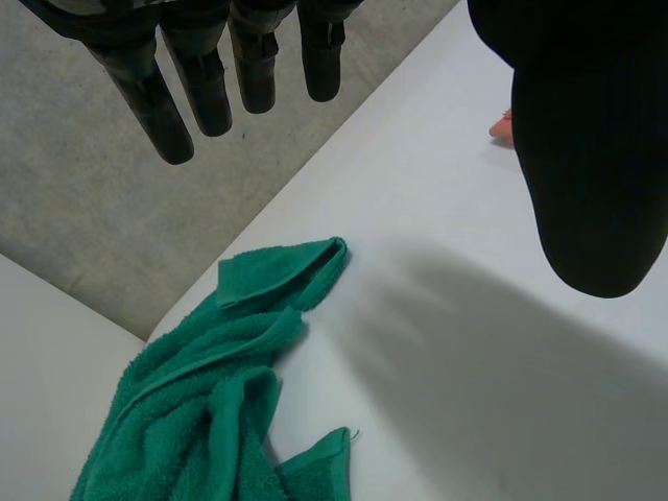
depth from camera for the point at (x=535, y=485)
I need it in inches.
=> 5in.
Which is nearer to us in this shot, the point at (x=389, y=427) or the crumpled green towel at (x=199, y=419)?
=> The point at (x=389, y=427).
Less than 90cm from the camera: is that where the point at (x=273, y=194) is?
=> Yes.
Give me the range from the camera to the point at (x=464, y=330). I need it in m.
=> 0.20m.
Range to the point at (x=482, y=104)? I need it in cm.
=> 35cm.
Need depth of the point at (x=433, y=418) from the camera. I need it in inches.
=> 7in.
